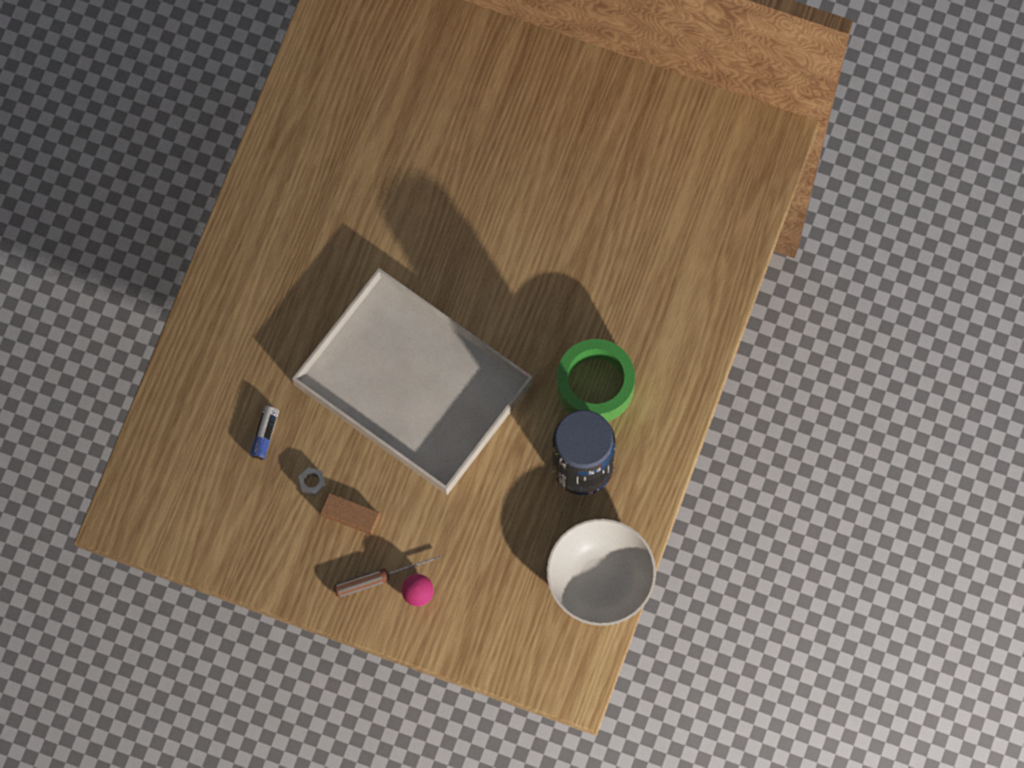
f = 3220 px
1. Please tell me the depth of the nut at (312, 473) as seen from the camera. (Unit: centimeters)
430 cm.
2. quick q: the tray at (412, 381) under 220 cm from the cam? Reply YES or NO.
NO.
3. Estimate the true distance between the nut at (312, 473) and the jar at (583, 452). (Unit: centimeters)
39 cm.
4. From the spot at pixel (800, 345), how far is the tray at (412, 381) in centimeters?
87 cm.
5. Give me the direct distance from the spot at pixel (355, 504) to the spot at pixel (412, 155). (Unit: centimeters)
50 cm.
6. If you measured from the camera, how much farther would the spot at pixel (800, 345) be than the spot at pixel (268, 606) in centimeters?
72 cm.
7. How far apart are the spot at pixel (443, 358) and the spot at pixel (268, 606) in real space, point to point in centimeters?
41 cm.
